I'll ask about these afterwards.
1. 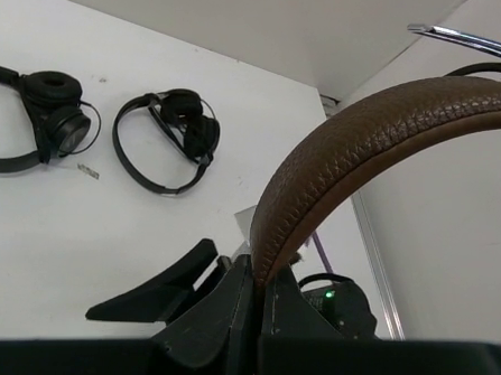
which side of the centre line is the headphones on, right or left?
Left

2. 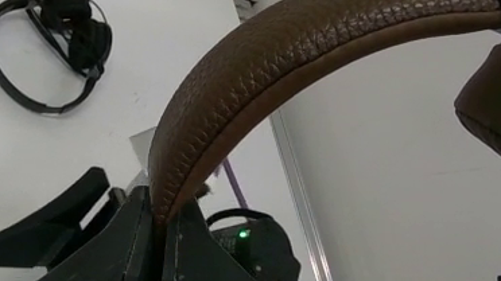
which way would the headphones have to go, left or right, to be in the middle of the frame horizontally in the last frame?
Right

